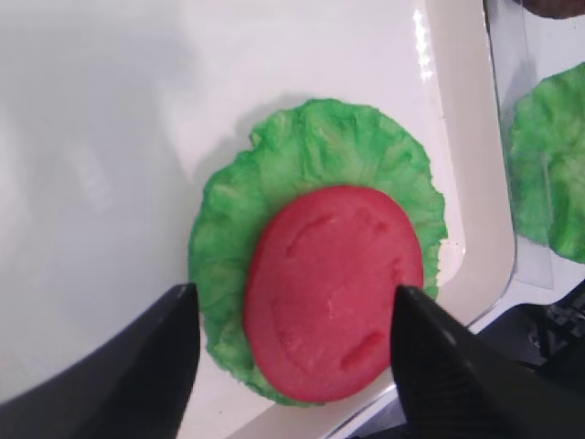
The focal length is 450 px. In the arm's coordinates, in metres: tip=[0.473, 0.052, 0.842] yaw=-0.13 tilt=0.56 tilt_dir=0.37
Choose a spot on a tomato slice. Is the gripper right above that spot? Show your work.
Tomato slice: pixel (334, 255)
Where the gripper would land: (256, 279)
Error right in the image ≈ 0.028 m
Error up in the image ≈ 0.006 m
Image right, in the arm's axes = (cos(yaw), sin(yaw)) = (cos(-0.13), sin(-0.13)) = (0.992, -0.130)
Image up, in the arm's axes = (-sin(yaw), cos(yaw)) = (0.130, 0.992)
Move = error right · image right + error up · image up = 0.028 · (0.992, -0.130) + 0.006 · (0.130, 0.992) = (0.029, 0.002) m
Target = tip + move = (0.473, 0.052) + (0.029, 0.002) = (0.502, 0.054) m
Distance to move = √(0.029² + 0.002²) = 0.029 m
Lined up (within 0.02 m)? 0.029 ≥ 0.02, so no
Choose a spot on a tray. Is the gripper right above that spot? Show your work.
Tray: pixel (397, 57)
Where the gripper would land: (256, 279)
Error right in the image ≈ 0.085 m
Error up in the image ≈ 0.082 m
Image right, in the arm's axes = (cos(yaw), sin(yaw)) = (cos(-0.13), sin(-0.13)) = (0.992, -0.130)
Image up, in the arm's axes = (-sin(yaw), cos(yaw)) = (0.130, 0.992)
Move = error right · image right + error up · image up = 0.085 · (0.992, -0.130) + 0.082 · (0.130, 0.992) = (0.095, 0.070) m
Target = tip + move = (0.473, 0.052) + (0.095, 0.070) = (0.568, 0.122) m
Distance to move = √(0.095² + 0.070²) = 0.118 m
Lined up (within 0.02 m)? 0.118 ≥ 0.02, so no
